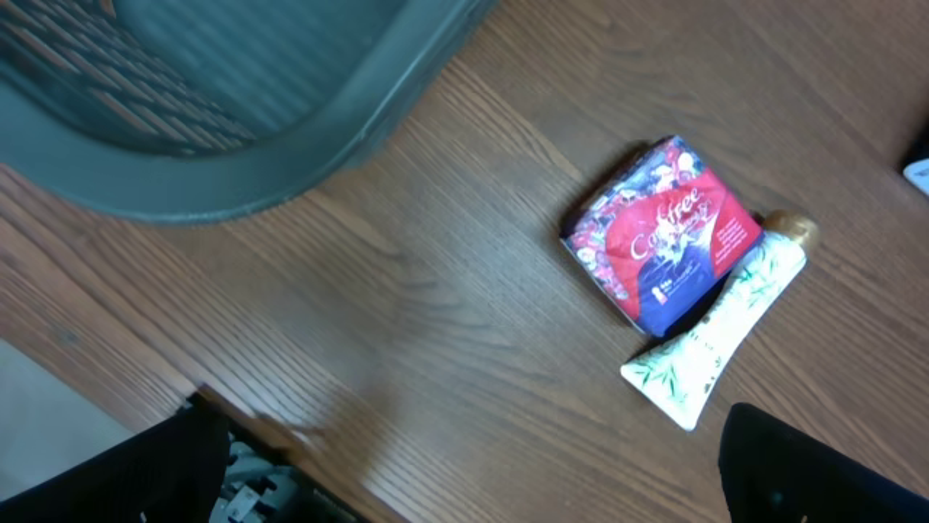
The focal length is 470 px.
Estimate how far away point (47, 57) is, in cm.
21.0
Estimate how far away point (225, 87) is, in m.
0.391
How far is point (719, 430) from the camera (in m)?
0.457
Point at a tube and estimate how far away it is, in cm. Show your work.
Position in the image: (675, 372)
Endpoints: (654, 401), (810, 220)
Size in the image = sqrt((810 - 654)^2 + (401 - 220)^2) = 239 px
Real size ≈ 21.7 cm
Distance from the camera = focal length * real size / size in the image = 470 * 21.7 / 239 = 42.7 cm
